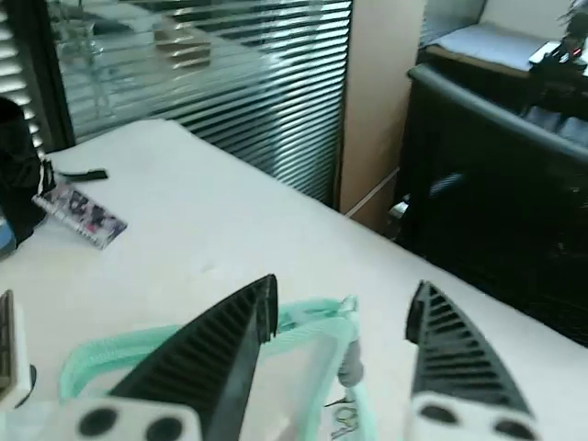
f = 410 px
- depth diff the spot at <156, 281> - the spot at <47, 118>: -21.3 centimeters
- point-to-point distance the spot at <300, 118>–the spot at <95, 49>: 64.8 centimeters
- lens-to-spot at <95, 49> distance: 72.9 centimeters
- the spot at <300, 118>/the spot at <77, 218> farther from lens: the spot at <300, 118>
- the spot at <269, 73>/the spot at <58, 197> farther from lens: the spot at <269, 73>
